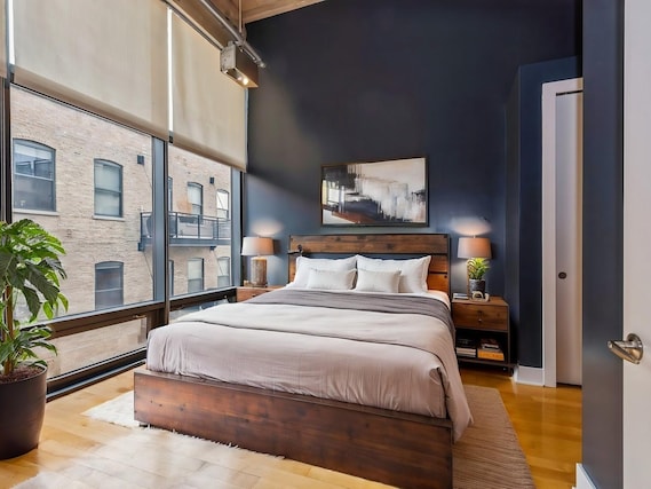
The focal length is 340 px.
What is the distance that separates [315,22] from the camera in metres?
4.51

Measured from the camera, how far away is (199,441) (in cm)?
205

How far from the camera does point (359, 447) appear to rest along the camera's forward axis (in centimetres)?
173

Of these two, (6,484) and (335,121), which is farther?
(335,121)

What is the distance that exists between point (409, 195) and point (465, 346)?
1.75 m

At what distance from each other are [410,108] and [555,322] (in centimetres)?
269

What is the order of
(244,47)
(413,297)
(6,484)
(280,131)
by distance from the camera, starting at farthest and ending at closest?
(280,131), (244,47), (413,297), (6,484)

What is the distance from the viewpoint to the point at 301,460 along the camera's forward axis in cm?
185

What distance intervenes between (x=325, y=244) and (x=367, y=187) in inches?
34.9

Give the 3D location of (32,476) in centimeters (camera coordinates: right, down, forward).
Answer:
(-152, 120, 175)

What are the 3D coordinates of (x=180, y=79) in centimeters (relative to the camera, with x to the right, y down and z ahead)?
(-158, -179, 369)

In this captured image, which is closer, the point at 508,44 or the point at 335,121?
the point at 508,44

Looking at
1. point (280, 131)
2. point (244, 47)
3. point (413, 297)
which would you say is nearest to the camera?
point (413, 297)

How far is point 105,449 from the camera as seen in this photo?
198 cm

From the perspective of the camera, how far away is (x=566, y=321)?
9.77 ft

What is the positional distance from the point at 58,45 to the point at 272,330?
262cm

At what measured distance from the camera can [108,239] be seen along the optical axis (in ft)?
10.3

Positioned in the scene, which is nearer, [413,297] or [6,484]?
[6,484]

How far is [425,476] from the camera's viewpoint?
1618 millimetres

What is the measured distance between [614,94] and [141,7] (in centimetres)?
377

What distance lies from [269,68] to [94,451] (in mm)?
4658

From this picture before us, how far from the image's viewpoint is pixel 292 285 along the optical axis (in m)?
3.97

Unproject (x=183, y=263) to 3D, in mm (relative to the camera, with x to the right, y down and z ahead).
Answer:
(-1659, 227, 3974)
